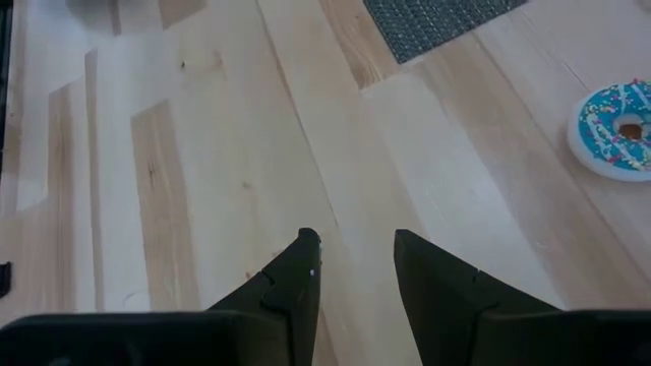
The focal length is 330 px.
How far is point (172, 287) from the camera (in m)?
0.208
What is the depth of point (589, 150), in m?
0.151
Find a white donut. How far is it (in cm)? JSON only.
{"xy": [613, 153], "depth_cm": 14.5}
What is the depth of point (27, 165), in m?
0.286
